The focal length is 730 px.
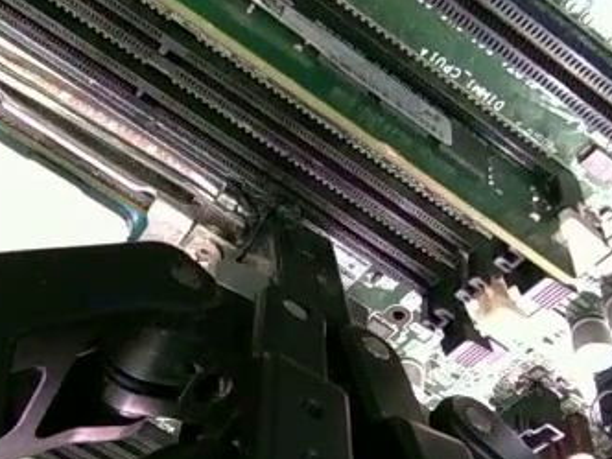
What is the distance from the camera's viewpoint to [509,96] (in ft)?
0.45

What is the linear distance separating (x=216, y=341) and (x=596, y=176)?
77mm

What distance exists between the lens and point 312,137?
142 millimetres

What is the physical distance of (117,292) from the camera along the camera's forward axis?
10.2 centimetres

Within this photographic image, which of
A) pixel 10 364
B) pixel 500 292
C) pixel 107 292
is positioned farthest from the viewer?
pixel 500 292

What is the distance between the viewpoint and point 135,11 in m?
0.13

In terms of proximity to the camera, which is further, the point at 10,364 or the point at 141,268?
the point at 141,268

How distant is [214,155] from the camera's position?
0.15 metres

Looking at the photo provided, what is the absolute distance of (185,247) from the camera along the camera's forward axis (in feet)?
0.51

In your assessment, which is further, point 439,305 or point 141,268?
point 439,305

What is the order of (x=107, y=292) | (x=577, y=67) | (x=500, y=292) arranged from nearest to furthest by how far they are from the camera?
(x=107, y=292), (x=577, y=67), (x=500, y=292)

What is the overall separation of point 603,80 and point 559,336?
0.211 ft

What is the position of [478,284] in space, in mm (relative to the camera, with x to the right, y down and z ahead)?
(33, 11, 143)

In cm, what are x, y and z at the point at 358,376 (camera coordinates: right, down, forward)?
(0.8, 2.4, 11.8)

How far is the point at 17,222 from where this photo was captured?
0.16 m

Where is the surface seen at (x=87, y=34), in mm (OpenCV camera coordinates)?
(-41, -37, 137)

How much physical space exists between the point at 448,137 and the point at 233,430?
6.0 cm

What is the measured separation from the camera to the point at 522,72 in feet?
0.44

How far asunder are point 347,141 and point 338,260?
0.092 feet

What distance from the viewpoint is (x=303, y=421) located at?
89mm

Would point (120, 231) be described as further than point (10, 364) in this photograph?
Yes

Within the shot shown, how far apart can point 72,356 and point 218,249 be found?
0.202 feet
